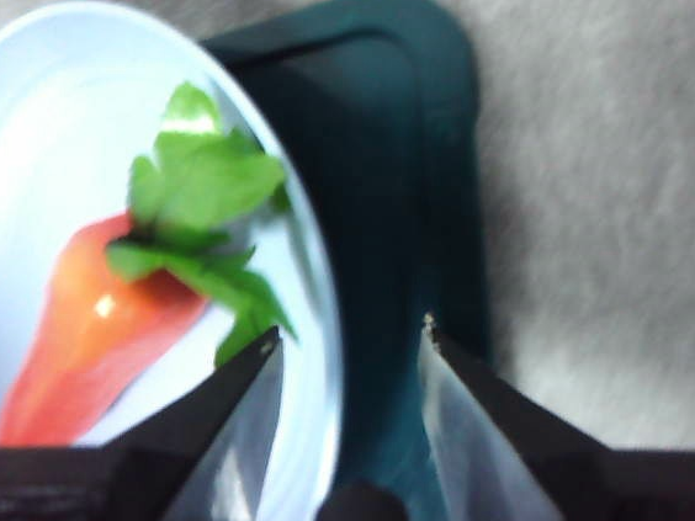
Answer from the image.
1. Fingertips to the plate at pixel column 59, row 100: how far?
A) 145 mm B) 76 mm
A)
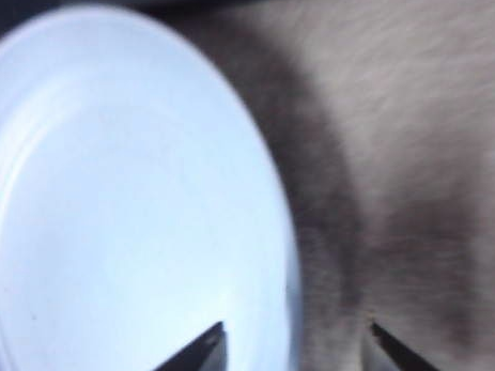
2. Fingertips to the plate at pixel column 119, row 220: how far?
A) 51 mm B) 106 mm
B)
